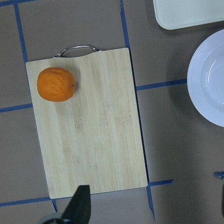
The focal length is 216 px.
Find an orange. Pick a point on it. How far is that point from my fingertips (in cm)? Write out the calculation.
Where the fingertips would meet: at (154, 190), depth ~ 16.0 cm
Orange: at (56, 84), depth ~ 44.1 cm
Ahead = object depth - fingertip depth = 44.1 - 16.0 = 28.1 cm
Right of the fingertips ~ -18.0 cm
Down from the fingertips ~ -11.3 cm
Straight-line distance = sqrt(ahead**2 + right**2 + down**2) = sqrt(28.1**2 + (-18.0)**2 + (-11.3)**2) = 35.2 cm
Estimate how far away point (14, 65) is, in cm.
50.8
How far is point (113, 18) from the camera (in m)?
0.496
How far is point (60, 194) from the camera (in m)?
0.531
